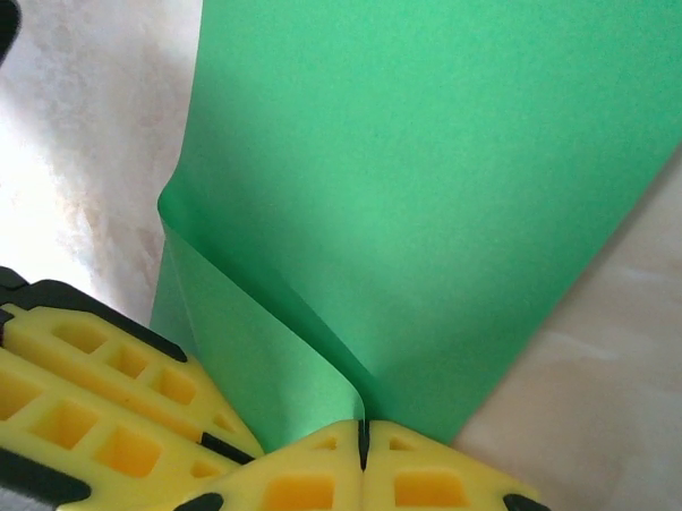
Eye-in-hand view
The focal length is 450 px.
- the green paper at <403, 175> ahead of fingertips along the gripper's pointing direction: 0.9 cm
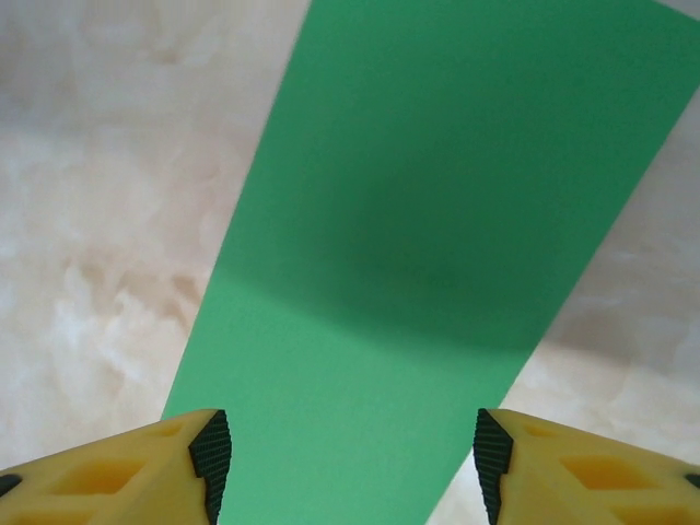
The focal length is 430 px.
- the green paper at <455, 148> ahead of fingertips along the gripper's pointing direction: 4.7 cm
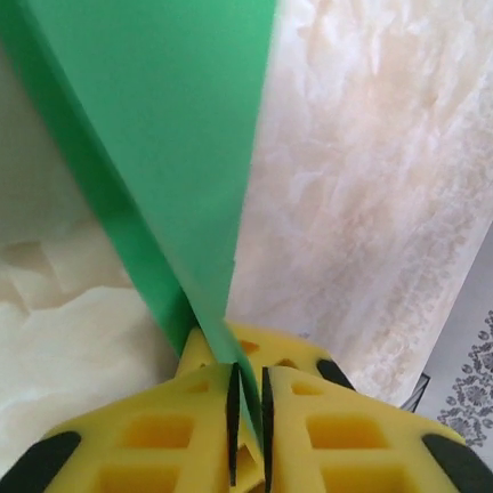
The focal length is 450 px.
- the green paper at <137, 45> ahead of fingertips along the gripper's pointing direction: 4.3 cm
